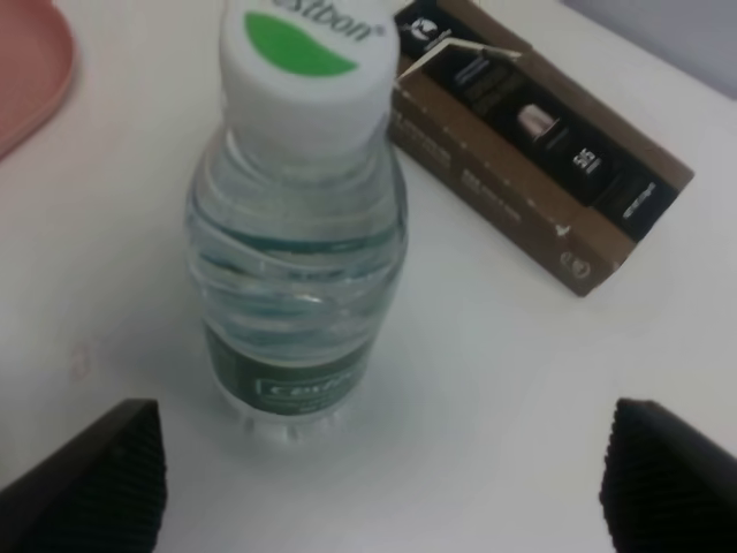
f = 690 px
- Moving sideways at a steady speed, the dark brown box seen at x=564, y=235 would exit the picture quickest by heading which way, left or right?
= right
- Bucketing x into two bins where bin 0 is the right half, which does the part of the pink plate seen at x=37, y=43 fall in, column 1 or column 0?
= column 1
